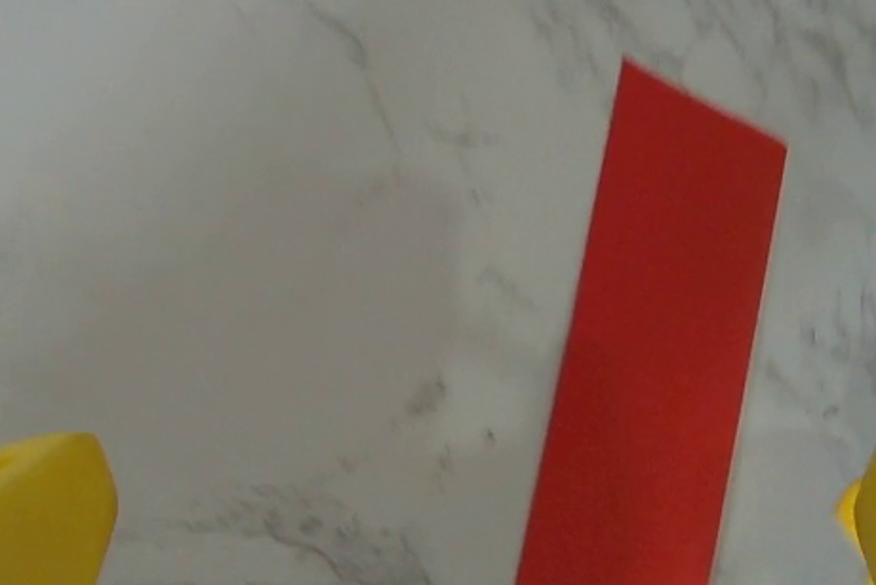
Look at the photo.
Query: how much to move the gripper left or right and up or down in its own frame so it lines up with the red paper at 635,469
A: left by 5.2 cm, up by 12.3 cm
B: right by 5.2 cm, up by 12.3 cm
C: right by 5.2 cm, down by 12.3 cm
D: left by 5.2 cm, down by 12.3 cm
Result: C
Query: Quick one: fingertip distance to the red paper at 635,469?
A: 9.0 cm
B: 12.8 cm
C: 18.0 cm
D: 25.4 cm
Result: C
